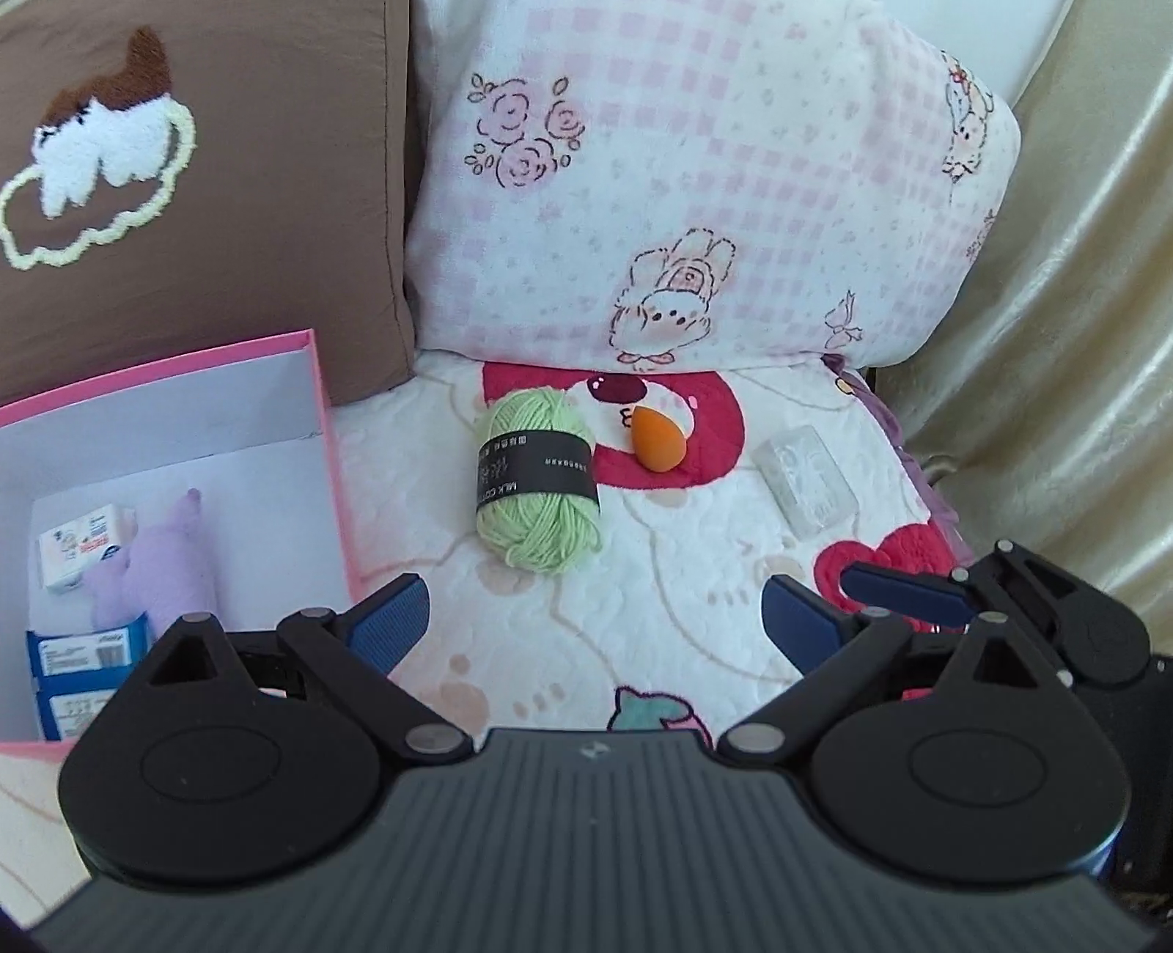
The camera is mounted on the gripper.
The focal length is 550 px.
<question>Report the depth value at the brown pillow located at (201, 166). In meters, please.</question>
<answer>The depth is 0.200 meters.</answer>
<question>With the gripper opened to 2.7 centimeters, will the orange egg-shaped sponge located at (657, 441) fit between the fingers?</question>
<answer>nope</answer>
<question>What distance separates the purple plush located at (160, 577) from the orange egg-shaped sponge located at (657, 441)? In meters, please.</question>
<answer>That's roughly 0.356 meters.</answer>
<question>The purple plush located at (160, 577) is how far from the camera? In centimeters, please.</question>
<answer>Close to 23.8 centimeters.</answer>
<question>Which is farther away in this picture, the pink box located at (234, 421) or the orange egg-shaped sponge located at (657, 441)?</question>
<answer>The orange egg-shaped sponge is the farther one.</answer>
